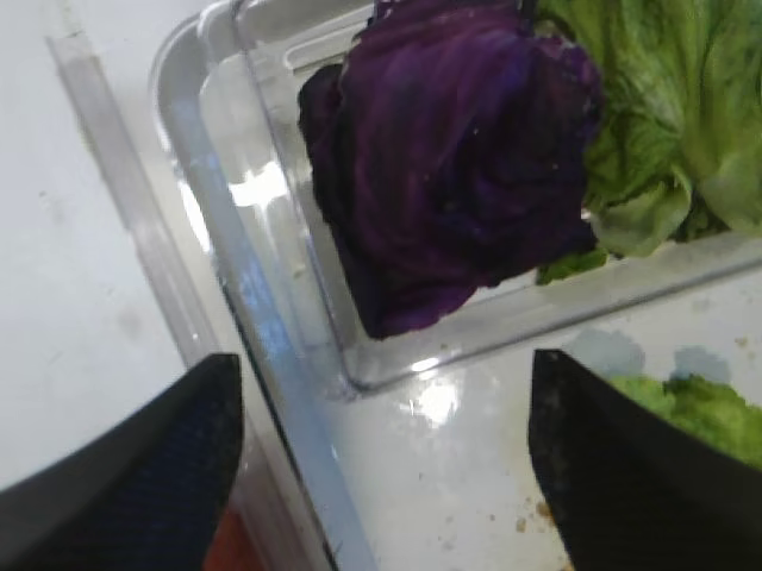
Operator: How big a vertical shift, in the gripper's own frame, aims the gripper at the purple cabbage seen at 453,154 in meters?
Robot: Move 0.033m up.
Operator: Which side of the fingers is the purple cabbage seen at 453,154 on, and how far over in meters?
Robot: 0.023m to the right.
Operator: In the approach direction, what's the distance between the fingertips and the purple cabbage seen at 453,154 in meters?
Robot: Around 0.085m forward.
